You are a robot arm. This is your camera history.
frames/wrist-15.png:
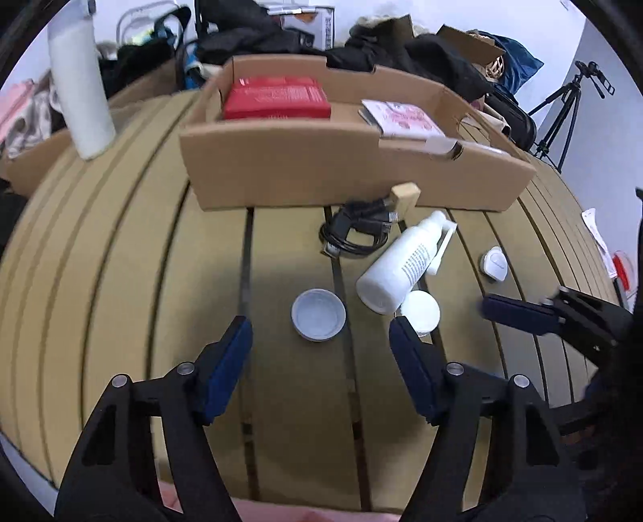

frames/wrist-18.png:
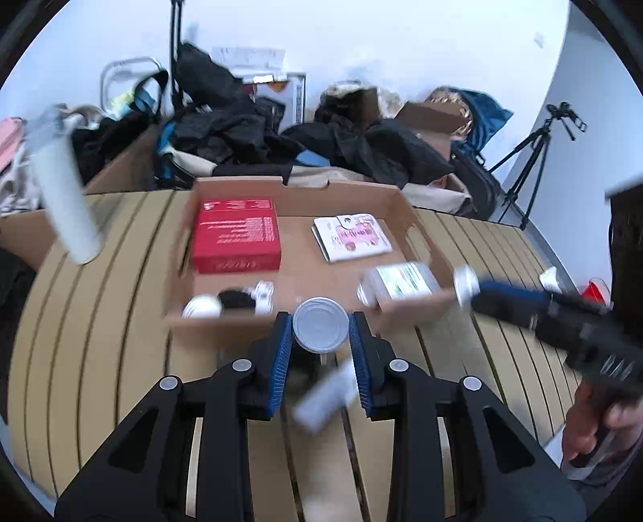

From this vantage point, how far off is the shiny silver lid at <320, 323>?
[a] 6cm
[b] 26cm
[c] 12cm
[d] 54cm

[c]

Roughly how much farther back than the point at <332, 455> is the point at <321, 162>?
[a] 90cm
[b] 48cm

[b]

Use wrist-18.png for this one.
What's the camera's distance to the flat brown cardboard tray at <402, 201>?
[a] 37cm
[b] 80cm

[a]

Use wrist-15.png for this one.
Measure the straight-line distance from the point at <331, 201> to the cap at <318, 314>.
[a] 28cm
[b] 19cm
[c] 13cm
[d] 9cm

[d]

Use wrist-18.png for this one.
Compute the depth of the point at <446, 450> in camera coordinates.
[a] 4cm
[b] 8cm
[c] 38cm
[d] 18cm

[d]

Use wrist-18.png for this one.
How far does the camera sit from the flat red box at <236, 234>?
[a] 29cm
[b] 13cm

[a]

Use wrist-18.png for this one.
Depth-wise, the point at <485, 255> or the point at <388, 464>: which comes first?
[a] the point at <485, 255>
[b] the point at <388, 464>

[b]

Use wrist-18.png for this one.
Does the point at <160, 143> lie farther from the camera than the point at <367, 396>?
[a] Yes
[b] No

[a]

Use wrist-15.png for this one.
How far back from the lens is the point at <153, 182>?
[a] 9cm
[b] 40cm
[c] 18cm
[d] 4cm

[c]

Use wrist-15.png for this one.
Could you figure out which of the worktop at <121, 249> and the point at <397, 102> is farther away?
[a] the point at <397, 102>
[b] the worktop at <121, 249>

[a]

